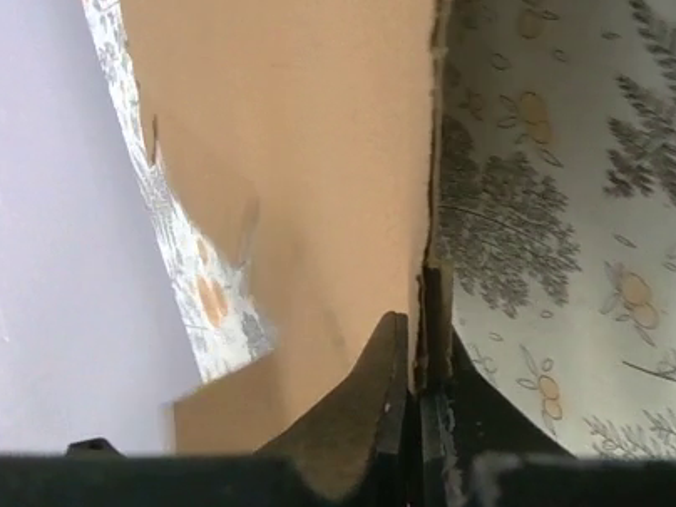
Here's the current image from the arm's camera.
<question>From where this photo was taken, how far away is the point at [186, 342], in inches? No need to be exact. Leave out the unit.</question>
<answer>33</answer>
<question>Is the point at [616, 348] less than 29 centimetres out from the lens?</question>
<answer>yes</answer>
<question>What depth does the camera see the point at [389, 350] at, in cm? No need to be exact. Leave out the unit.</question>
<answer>12</answer>
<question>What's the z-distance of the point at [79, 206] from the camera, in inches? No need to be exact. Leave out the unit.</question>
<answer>31</answer>
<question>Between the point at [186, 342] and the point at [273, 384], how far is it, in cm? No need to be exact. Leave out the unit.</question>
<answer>49</answer>
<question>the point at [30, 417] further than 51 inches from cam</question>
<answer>no</answer>
